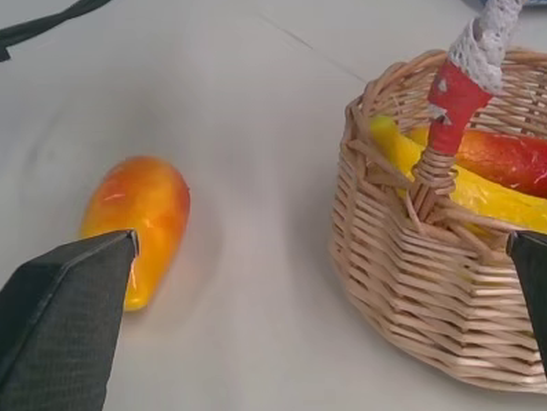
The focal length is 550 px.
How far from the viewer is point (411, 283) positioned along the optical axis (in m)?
0.239

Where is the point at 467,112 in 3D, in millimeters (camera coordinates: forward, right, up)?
(194, 70, 34)

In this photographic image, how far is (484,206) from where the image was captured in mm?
287

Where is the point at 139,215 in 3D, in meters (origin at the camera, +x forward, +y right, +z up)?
(0.289, -0.070, -0.005)

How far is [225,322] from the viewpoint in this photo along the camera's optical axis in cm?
28.7

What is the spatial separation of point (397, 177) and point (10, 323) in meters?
0.186

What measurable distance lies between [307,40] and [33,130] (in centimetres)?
26.7

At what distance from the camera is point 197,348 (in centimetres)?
27.6

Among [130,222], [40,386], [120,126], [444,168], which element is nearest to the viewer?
[40,386]

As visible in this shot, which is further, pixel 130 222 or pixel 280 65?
pixel 280 65

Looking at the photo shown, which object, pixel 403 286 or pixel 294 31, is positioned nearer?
pixel 403 286

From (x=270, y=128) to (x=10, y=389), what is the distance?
14.47 inches

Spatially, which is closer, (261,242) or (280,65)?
(261,242)

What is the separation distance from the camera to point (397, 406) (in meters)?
0.248

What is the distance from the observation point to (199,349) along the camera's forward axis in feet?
0.905

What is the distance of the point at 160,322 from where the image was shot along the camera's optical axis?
0.288 metres

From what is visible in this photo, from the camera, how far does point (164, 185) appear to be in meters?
0.311

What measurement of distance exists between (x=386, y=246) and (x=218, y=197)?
144 millimetres

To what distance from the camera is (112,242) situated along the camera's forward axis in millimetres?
93

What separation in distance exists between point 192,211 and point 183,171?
0.042 meters

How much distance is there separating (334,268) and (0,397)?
0.836 feet

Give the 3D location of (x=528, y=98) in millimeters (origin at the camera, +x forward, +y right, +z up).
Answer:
(350, 167, 70)

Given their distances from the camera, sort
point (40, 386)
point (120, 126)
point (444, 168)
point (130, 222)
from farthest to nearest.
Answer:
point (120, 126) > point (130, 222) > point (444, 168) > point (40, 386)
